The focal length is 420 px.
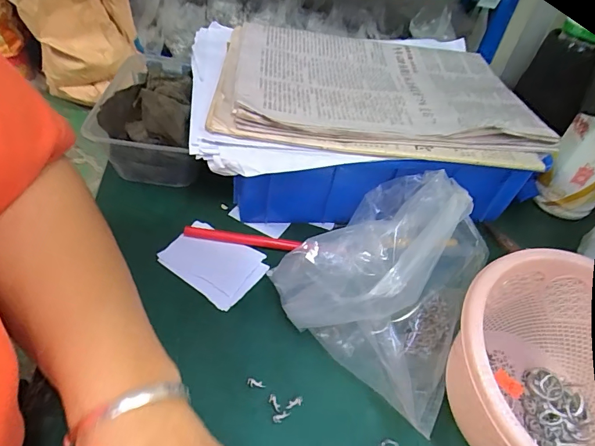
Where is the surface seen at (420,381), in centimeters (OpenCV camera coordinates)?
(8.4, 10.8, 28.8)

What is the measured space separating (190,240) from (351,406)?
190mm

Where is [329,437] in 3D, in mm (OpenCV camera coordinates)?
(21, 140, 275)

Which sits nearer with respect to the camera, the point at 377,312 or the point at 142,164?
the point at 377,312

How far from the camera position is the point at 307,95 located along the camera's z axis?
0.38 meters

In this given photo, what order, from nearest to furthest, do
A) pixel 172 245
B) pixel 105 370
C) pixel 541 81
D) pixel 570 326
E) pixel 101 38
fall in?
pixel 105 370, pixel 570 326, pixel 172 245, pixel 541 81, pixel 101 38

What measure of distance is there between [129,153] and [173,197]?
2.30 inches

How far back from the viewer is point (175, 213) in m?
0.41

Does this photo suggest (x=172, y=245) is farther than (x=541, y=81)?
No

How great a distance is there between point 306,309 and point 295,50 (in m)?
0.28

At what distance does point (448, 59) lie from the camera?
475mm

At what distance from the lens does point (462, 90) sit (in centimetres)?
42.7

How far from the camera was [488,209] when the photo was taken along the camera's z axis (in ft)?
1.39

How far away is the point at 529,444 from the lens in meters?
0.20

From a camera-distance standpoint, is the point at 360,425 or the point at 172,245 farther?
the point at 172,245

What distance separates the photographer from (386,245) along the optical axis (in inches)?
11.05

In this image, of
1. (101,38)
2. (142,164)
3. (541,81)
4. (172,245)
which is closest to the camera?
(172,245)

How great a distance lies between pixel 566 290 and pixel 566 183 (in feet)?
0.63

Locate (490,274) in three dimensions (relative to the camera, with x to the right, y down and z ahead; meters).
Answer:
(0.117, 0.031, 0.256)

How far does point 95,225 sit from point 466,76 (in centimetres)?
39.2

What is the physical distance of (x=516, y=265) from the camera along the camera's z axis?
0.27 meters

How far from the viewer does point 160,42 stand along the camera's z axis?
2.06 m
